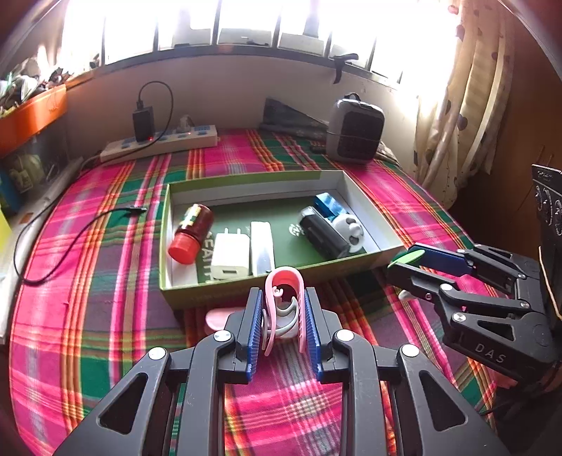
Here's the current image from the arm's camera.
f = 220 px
1. What depth would a depth sensor at the camera report for the red-capped bottle near (x=191, y=233)?
18.7 cm
2. please estimate depth for the power strip near (x=158, y=143)
34.1 cm
3. How far from the camera would you say the white charger near (x=229, y=258) is?
18.3 cm
4. Give me the depth of the grey heater near (x=354, y=131).
36.0 cm
5. Looking at this photo, would you say the spot at pixel (x=215, y=267) is nearer to the camera than the pink clip near (x=284, y=290)?
nope
6. The spot at pixel (x=461, y=210) is how far from the camera?
60.7 cm
